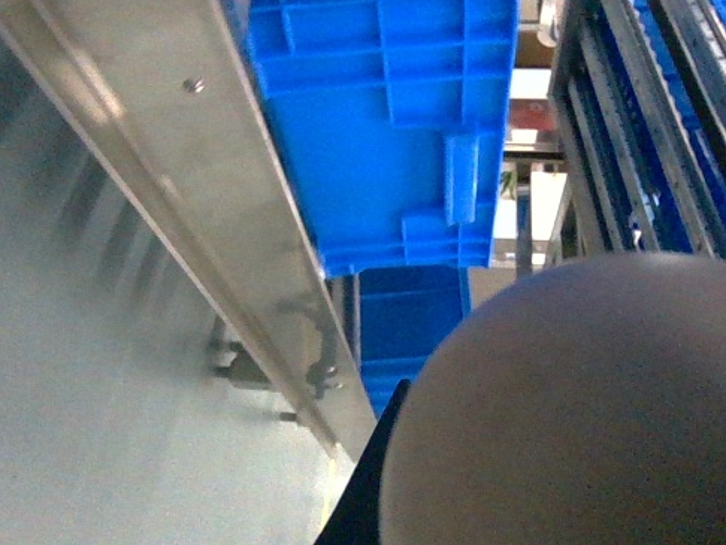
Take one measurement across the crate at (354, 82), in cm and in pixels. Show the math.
Physical span ≈ 15.1 cm
Edge pixels: (259, 82), (508, 82)
Span in the image = 508 - 259 = 249 px
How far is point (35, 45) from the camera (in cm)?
25.1
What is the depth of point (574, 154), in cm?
131.7
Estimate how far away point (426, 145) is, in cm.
41.3
